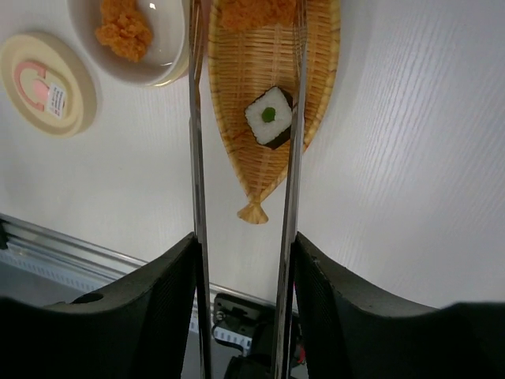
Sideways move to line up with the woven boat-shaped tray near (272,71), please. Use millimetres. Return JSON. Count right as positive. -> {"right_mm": 22}
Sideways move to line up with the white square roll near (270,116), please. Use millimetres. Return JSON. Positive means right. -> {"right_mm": 20}
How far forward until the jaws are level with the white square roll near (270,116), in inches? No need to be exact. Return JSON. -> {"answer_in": 6}
